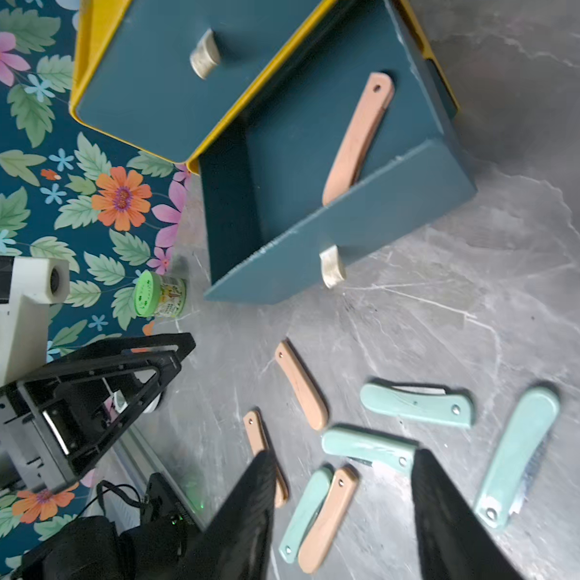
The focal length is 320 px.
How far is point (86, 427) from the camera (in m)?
0.217
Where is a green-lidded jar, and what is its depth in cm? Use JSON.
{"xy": [159, 297], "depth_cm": 49.8}
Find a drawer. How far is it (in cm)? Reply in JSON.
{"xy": [266, 164], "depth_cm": 30.8}
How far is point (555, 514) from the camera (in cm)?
20.5
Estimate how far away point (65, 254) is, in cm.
54.7
